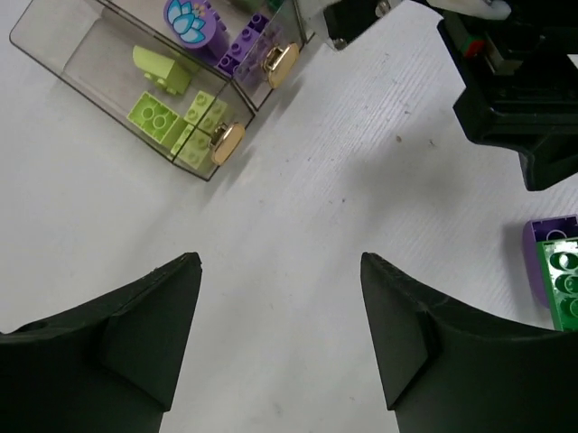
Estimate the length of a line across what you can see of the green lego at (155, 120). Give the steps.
Real size ~ 5.3 cm
Edges: (135, 105), (179, 137)
Size in the image = sqrt((179 - 135)**2 + (137 - 105)**2) = 54 px
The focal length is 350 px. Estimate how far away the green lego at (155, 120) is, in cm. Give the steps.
Depth = focal length * real size / size in the image = 350 * 5.3 / 54 = 34.4 cm
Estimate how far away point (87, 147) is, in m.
0.367
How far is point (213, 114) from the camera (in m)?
0.276
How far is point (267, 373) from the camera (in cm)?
30.1
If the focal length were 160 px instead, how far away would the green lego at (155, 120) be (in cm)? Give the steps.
Depth = focal length * real size / size in the image = 160 * 5.3 / 54 = 15.7 cm
